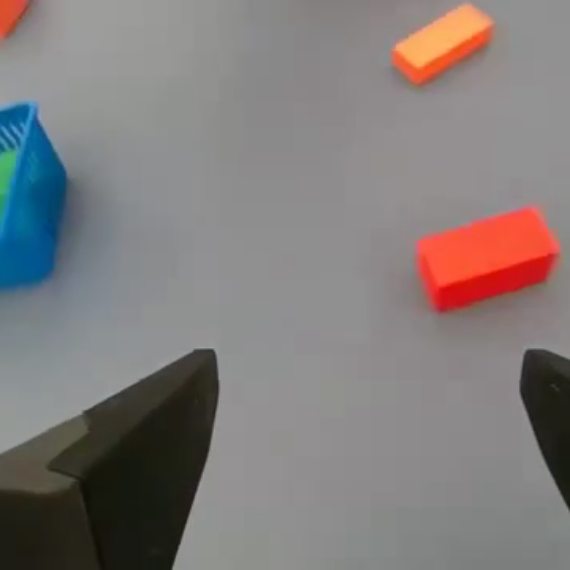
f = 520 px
Input: How far forward must the end effector still travel before its fingertips come level with the red block located at (486,258) in inches?
Output: 5.8 in
Input: Which way is the red block located at (486,258) from the gripper, left or right?
Output: right
